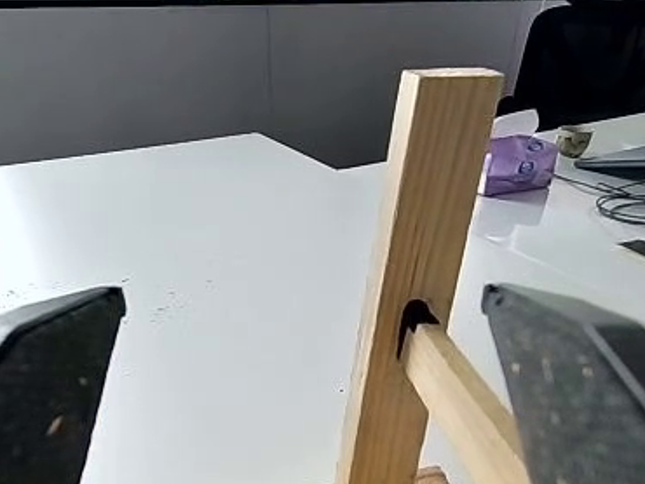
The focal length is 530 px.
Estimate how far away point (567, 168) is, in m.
0.82
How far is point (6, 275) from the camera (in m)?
0.52
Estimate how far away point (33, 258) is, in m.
0.56
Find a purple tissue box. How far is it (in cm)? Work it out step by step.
Location: (518, 161)
Edge pixels: (515, 191), (525, 135)
Apparent size = √((525 - 515)² + (191 - 135)²) = 57 px
Real size ≈ 8.1 cm
Distance = focal length × real size / apparent size = 530 × 8.1 / 57 = 75.3 cm
